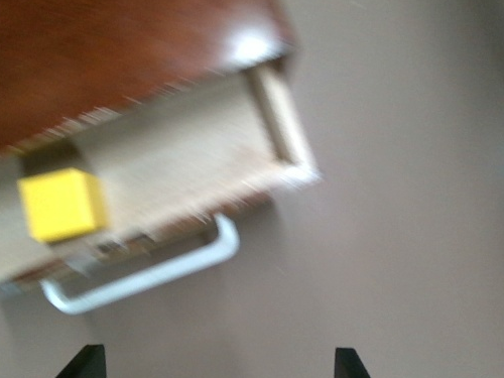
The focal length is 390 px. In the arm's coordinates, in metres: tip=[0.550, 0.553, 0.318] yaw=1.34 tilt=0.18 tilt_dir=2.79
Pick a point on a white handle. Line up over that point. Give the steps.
White handle: at (223, 248)
Going straight down, the gripper lands at: (233, 279)
Offset right in the image: about -0.007 m
Offset up in the image: about 0.042 m
Image right, in the arm's axes = (cos(yaw), sin(yaw)) = (cos(1.34), sin(1.34)) = (0.229, 0.973)
Image up, in the arm's axes = (-sin(yaw), cos(yaw)) = (-0.973, 0.229)
Move = offset right * image right + offset up * image up = -0.007 * (0.229, 0.973) + 0.042 * (-0.973, 0.229) = (-0.042, 0.003) m
Target = tip + move = (0.550, 0.553) + (-0.042, 0.003) = (0.508, 0.556) m
Length of the move = sqrt((-0.042)^2 + 0.003^2) = 0.042 m
Already lined up (within 0.02 m)? 0.042 >= 0.02, so no
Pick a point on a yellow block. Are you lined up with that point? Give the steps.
Yellow block: at (61, 199)
Going straight down, the gripper lands at: (233, 279)
Offset right in the image: about -0.138 m
Offset up in the image: about 0.086 m
Image right, in the arm's axes = (cos(yaw), sin(yaw)) = (cos(1.34), sin(1.34)) = (0.229, 0.973)
Image up, in the arm's axes = (-sin(yaw), cos(yaw)) = (-0.973, 0.229)
Move = offset right * image right + offset up * image up = -0.138 * (0.229, 0.973) + 0.086 * (-0.973, 0.229) = (-0.115, -0.115) m
Target = tip + move = (0.550, 0.553) + (-0.115, -0.115) = (0.435, 0.438) m
Length of the move = sqrt((-0.115)^2 + (-0.115)^2) = 0.163 m
Lined up (within 0.02 m)? 0.163 >= 0.02, so no
